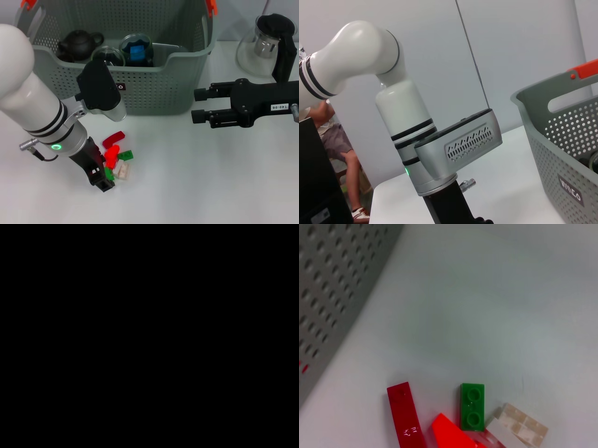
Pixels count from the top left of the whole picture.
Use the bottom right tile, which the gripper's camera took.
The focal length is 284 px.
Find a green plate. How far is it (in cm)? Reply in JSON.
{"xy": [473, 405], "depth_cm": 19.0}
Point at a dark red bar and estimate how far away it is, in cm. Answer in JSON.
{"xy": [406, 415], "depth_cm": 18.4}
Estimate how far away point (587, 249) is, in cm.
23.7
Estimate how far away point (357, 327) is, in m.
0.21
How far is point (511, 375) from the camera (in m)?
0.21
